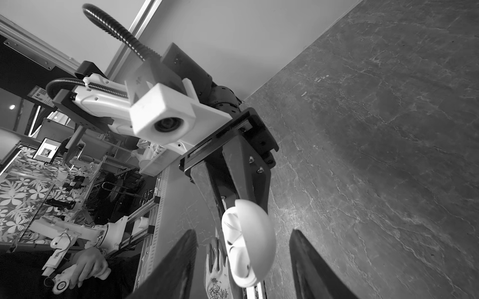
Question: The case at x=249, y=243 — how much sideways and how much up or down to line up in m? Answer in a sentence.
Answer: Aiming the tool tip at the case at x=249, y=243 without moving forward requires 0.005 meters to the right and 0.008 meters down.

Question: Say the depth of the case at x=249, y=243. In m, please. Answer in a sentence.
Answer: The image puts the case at x=249, y=243 at a depth of 0.101 meters.

